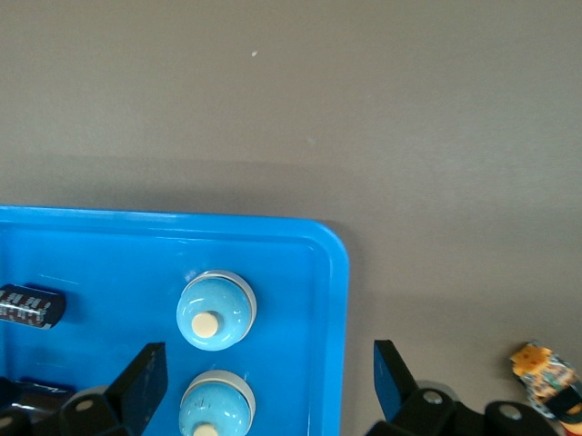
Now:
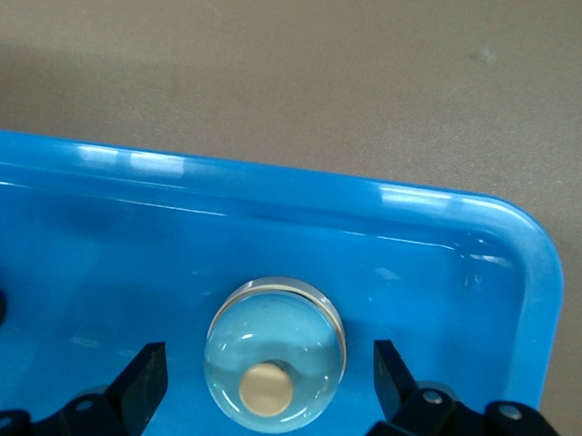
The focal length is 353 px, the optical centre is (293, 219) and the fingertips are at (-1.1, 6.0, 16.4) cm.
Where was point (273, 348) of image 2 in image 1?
[208, 304]
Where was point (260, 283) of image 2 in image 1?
[206, 274]
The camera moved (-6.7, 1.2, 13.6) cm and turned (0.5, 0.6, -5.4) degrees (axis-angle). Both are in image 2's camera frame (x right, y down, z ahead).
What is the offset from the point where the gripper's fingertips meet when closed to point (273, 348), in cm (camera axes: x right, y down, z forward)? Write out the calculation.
Match in image 1: (208, 304)
Lens distortion: small
With the camera's turn undone = (208, 304) rotated by (-0.5, -0.6, 5.4) degrees = (196, 299)
Parallax in x = 196 - 273 = -77 px
Pixels from centre = 196 - 293 = -97 px
Depth = (focal length * move right - pixels from centre * move ahead) / parallax = (353 * (-6.7) - (-97) * 13.6) / (-77) = (-2365.1 - (-1319.2)) / (-77) = -1045.9 / (-77) = 13.6 cm
Right of the camera = (x - centre x) * depth / focal length = (273 - 293) * 13.6 / 353 = -0.8 cm
Down from the camera = (y - centre y) * depth / focal length = (348 - 219) * 13.6 / 353 = 5.0 cm
From the fingertips = (right, down, depth) - fingertips = (-0.8, 5.0, 13.6) - (-1.1, 6.0, 16.4) = (0.3, -1.0, -2.8) cm
Between the fingers? maybe
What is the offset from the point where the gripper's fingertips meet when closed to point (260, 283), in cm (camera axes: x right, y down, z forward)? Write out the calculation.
Match in image 1: (206, 274)
Lens distortion: small
With the camera's turn undone = (206, 274) rotated by (-0.5, -0.6, 5.4) degrees = (197, 269)
Parallax in x = 197 - 260 = -63 px
Pixels from centre = 197 - 293 = -96 px
Depth = (focal length * move right - pixels from centre * move ahead) / parallax = (353 * (-6.7) - (-96) * 13.6) / (-63) = (-2365.1 - (-1305.6)) / (-63) = -1059.5 / (-63) = 16.8 cm
Right of the camera = (x - centre x) * depth / focal length = (260 - 293) * 16.8 / 353 = -1.6 cm
Down from the camera = (y - centre y) * depth / focal length = (283 - 219) * 16.8 / 353 = 3.0 cm
From the fingertips = (right, down, depth) - fingertips = (-1.6, 3.0, 16.8) - (-1.1, 6.0, 16.4) = (-0.5, -3.0, 0.4) cm
Between the fingers? no
